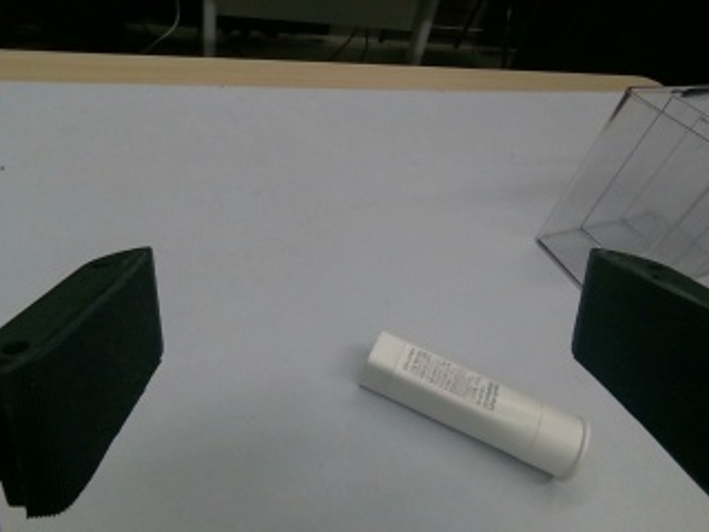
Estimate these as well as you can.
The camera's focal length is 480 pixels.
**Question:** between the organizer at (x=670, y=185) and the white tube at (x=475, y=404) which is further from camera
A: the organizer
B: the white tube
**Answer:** A: the organizer

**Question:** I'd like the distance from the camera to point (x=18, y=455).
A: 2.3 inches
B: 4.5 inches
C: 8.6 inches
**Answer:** A: 2.3 inches

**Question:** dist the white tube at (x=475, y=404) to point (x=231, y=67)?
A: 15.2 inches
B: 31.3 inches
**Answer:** A: 15.2 inches

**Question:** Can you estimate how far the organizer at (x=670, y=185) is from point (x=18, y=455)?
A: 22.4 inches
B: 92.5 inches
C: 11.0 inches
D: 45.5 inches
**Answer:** C: 11.0 inches

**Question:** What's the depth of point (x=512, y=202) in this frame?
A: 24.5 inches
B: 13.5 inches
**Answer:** B: 13.5 inches

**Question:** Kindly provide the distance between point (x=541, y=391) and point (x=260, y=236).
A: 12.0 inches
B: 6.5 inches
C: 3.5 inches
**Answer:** B: 6.5 inches

